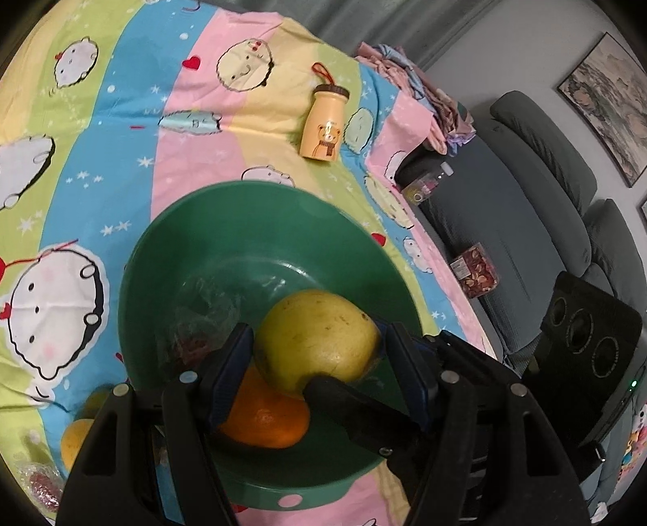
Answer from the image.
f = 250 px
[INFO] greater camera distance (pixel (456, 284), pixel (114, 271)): Pixel (456, 284)
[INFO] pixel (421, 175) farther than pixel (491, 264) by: 10 centimeters
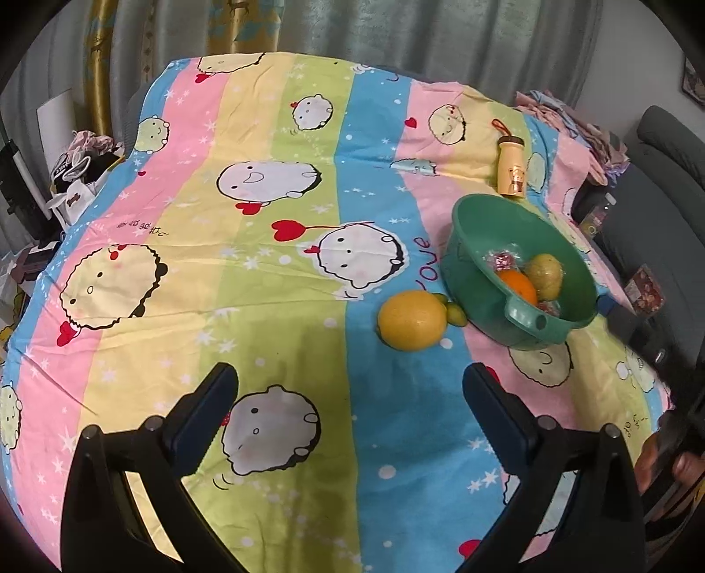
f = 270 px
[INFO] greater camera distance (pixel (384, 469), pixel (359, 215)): Pixel (359, 215)
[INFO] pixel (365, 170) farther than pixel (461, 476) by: 30 centimeters
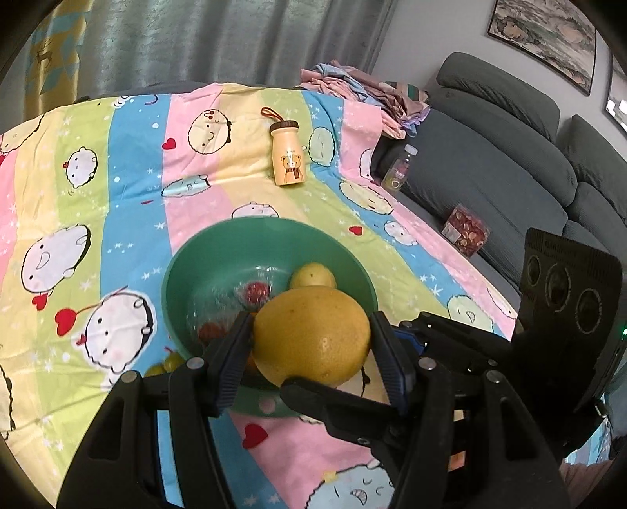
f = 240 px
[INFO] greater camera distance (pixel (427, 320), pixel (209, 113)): Pixel (209, 113)
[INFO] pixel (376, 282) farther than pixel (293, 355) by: 27 centimeters
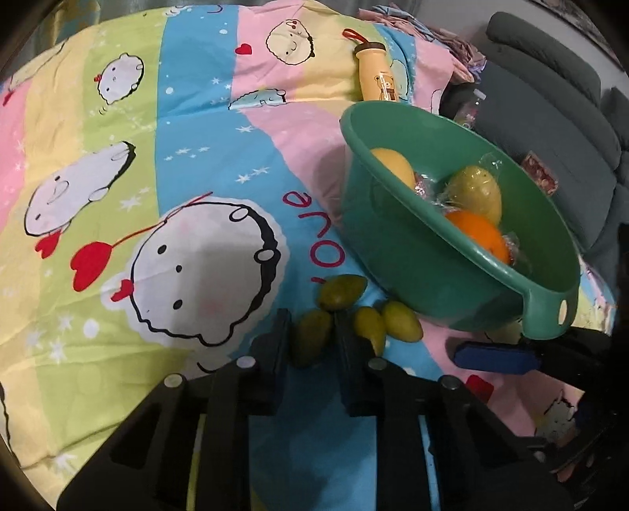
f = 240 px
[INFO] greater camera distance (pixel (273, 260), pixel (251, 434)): Pixel (273, 260)
